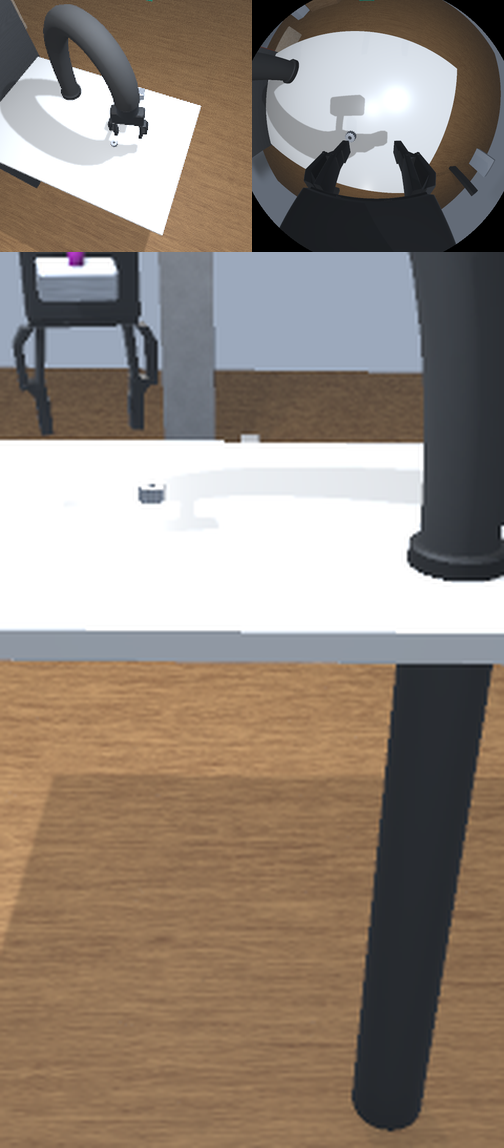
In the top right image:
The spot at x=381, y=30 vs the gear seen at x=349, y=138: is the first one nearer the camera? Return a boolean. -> False
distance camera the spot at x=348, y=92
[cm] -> 19
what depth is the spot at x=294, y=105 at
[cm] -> 20
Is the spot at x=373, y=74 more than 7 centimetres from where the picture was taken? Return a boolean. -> True
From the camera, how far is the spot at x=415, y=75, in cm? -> 18
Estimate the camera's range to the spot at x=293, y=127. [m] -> 0.22
